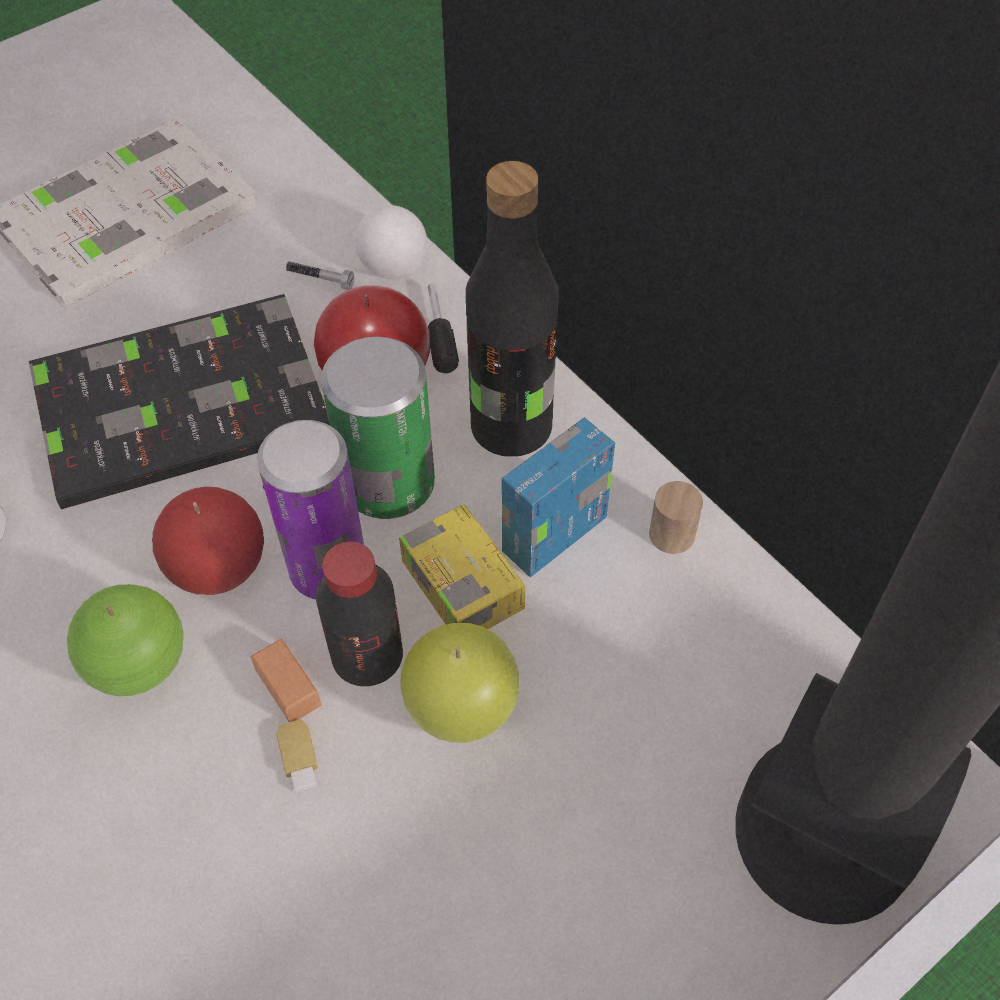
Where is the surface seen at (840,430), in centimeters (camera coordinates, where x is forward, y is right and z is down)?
(131.3, 36.2, -7.4)

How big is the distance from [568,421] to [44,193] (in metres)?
0.488

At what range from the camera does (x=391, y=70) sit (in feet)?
8.119

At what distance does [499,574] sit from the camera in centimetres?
79.6

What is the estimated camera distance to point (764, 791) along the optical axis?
0.639 metres

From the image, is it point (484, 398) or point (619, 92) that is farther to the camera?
point (619, 92)

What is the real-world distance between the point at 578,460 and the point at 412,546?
0.124 metres

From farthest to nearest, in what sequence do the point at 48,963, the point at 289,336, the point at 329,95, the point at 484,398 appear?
the point at 329,95 > the point at 289,336 > the point at 484,398 > the point at 48,963

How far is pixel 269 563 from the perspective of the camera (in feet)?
2.755

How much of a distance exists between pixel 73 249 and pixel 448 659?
506 mm

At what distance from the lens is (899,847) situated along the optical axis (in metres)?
0.614

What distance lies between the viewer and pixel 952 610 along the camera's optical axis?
0.432 meters

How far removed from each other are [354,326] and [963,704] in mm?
514

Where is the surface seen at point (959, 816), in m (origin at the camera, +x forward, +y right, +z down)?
(0.737, 0.274, 0.189)

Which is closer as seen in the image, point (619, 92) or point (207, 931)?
point (207, 931)

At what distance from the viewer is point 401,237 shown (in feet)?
3.108

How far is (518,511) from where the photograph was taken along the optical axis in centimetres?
78.2
